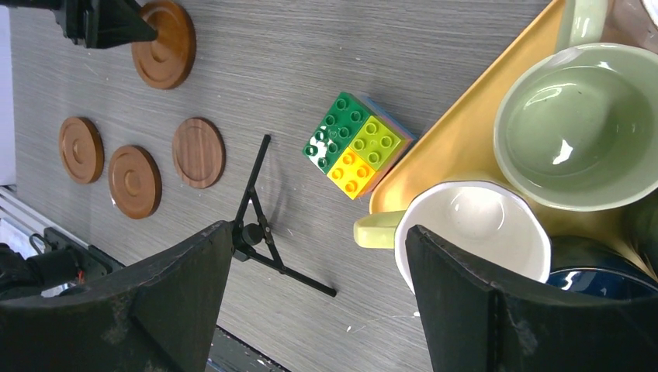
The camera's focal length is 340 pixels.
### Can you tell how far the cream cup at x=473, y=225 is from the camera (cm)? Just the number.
20.3

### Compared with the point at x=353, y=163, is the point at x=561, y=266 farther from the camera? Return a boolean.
False

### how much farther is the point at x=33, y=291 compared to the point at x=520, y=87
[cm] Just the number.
32.6

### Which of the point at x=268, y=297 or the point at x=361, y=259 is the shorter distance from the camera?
point at x=361, y=259

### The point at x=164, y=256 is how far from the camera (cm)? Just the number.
10.1

